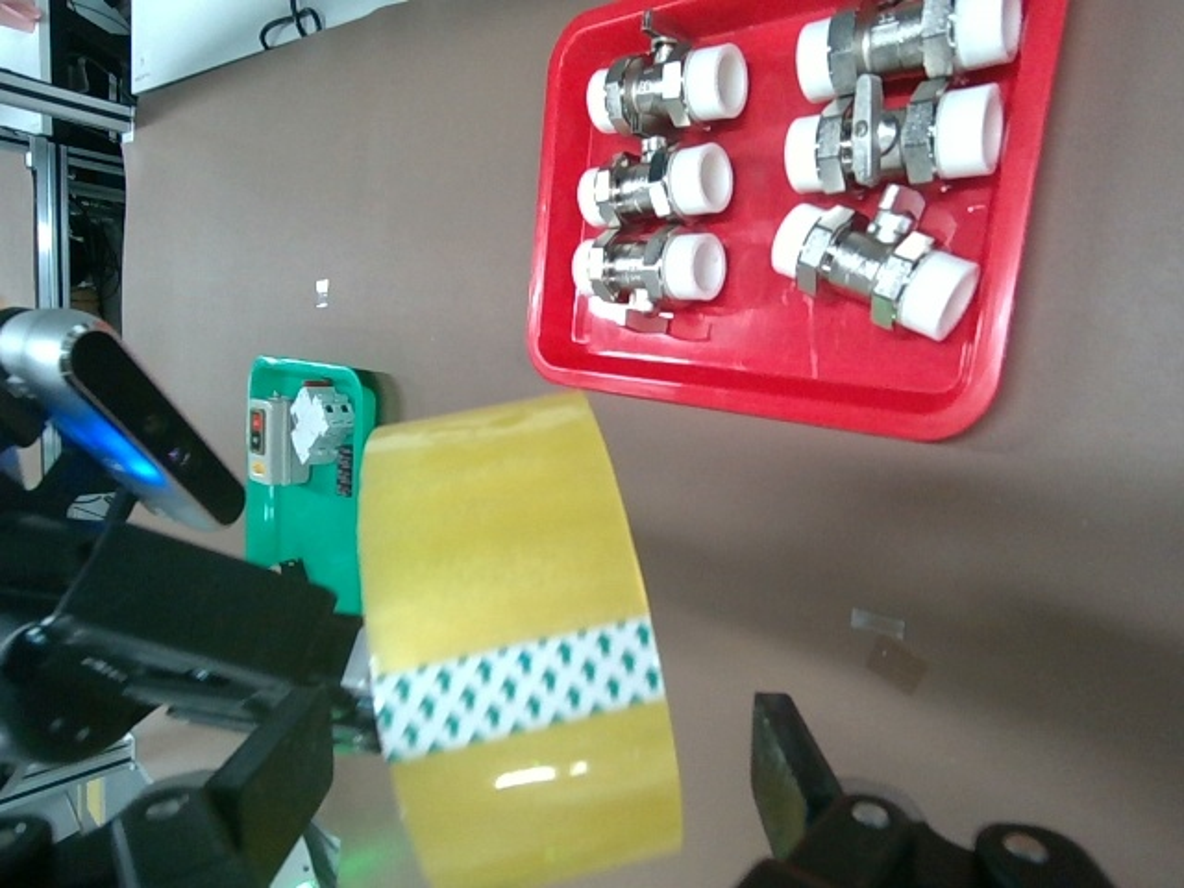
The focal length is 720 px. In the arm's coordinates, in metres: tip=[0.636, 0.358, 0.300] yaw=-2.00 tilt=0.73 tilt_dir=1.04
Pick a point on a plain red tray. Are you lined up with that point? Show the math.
Plain red tray: pixel (766, 350)
Where the gripper would land if lowered vertically: (549, 707)
Offset right in the picture ≈ -0.101 m (measured parallel to the ground, though from here the point appears right of the landing spot)
Offset up in the picture ≈ 0.105 m
Picture right, in the arm's axes = (cos(yaw), sin(yaw)) = (cos(-2.00), sin(-2.00)) = (-0.416, -0.909)
Picture up, in the arm's axes = (-sin(yaw), cos(yaw)) = (0.909, -0.416)
Move = offset right × picture right + offset up × picture up = -0.101 × (-0.416, -0.909) + 0.105 × (0.909, -0.416) = (0.137, 0.048) m
Target = tip + move = (0.636, 0.358) + (0.137, 0.048) = (0.773, 0.406) m
Length of the move = √(0.137² + 0.048²) = 0.145 m
Lined up (within 0.02 m)? 0.145 ≥ 0.02, so no
